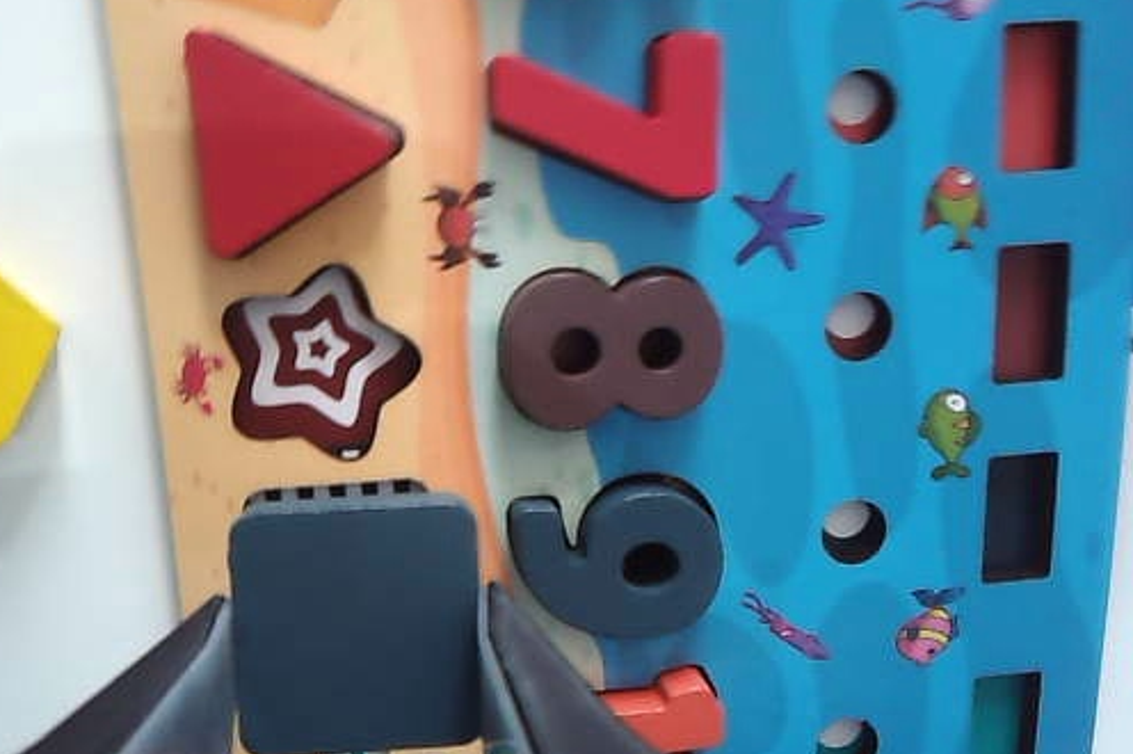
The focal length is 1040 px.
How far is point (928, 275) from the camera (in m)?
0.189
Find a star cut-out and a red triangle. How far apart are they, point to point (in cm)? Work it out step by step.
Star cut-out: at (330, 405), depth ~ 18.9 cm
Red triangle: at (284, 142), depth ~ 16.9 cm
Offset across the image ~ 4.2 cm
Depth offset = 18.9 - 16.9 = 2.0 cm
Total distance = sqrt(offset across the image**2 + depth offset**2) = sqrt(4.2**2 + 2.0**2) = 4.7 cm
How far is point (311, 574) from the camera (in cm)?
13.4
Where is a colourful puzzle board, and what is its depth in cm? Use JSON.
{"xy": [366, 7], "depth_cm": 17.3}
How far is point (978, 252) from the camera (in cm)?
18.9
